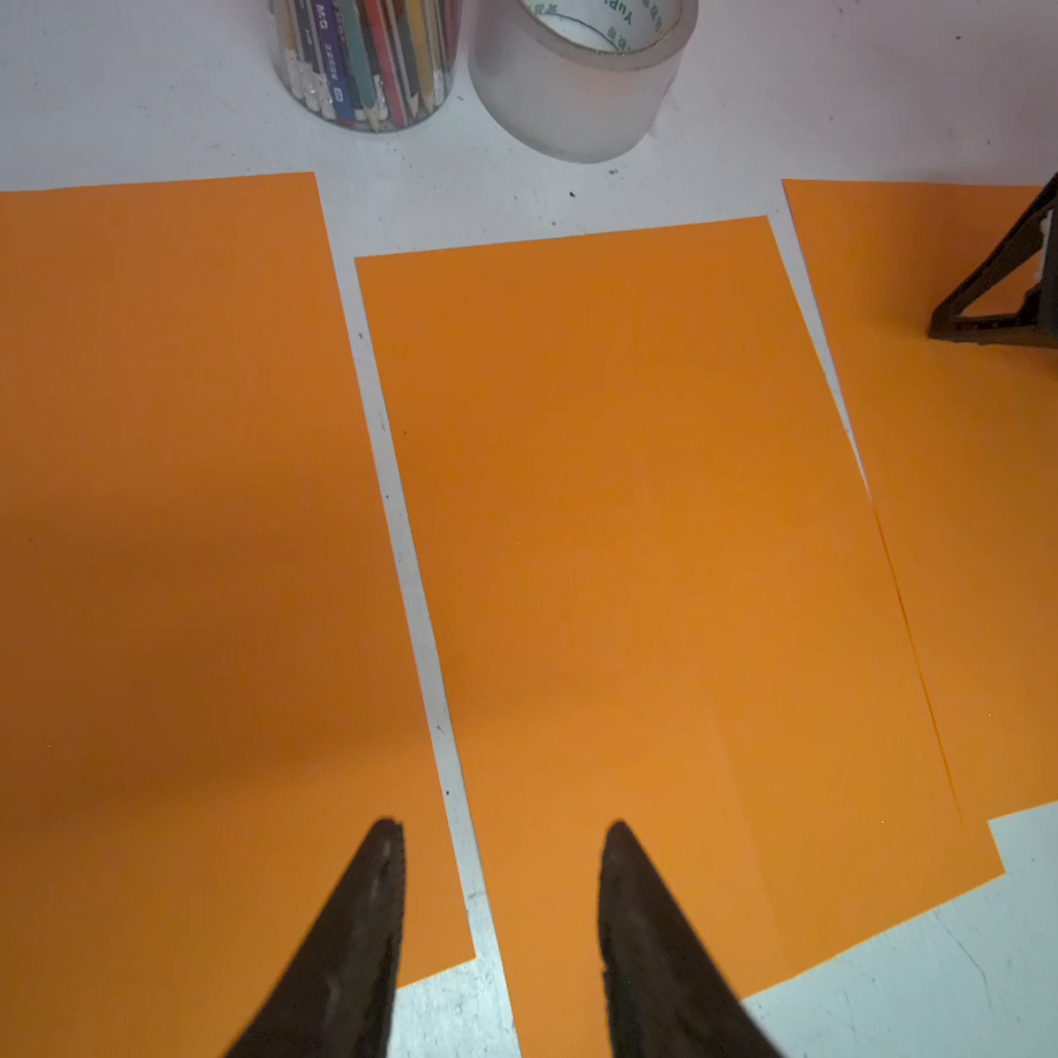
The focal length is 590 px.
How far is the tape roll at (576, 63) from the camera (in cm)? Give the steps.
True size ≈ 8.9 cm
Opposite edges: (473, 81), (671, 81)
Size in pixels = 671 - 473 = 198 px
Distance from the camera = focal length × true size / size in pixels = 590 × 8.9 / 198 = 26.5 cm
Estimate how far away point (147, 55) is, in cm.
25.6
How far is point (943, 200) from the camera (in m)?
0.328
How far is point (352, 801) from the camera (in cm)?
20.2
